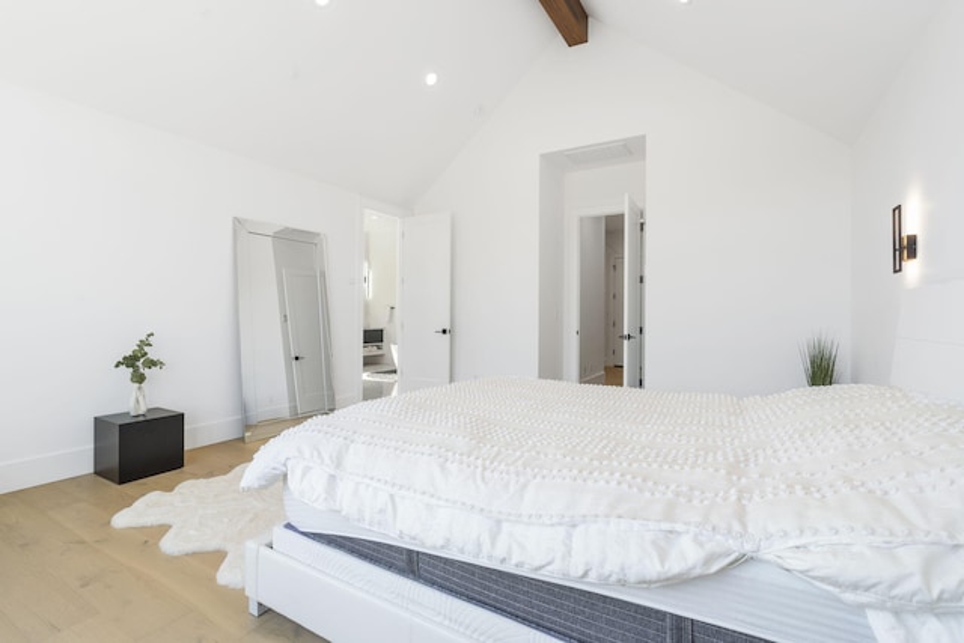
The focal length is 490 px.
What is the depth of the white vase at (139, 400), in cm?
327.3
